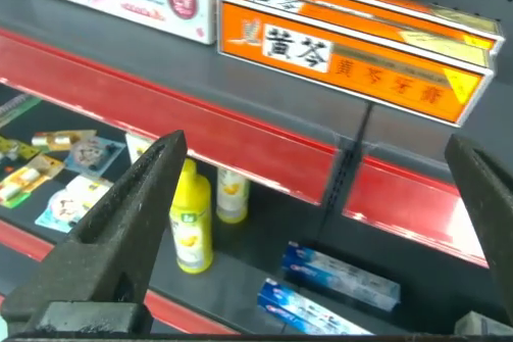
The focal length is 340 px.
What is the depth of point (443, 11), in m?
0.283
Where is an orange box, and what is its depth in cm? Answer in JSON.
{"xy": [406, 67], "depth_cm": 22.6}
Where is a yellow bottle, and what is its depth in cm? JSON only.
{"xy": [191, 202], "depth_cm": 44.3}
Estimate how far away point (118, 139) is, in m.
0.743
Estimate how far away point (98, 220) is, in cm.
8.5
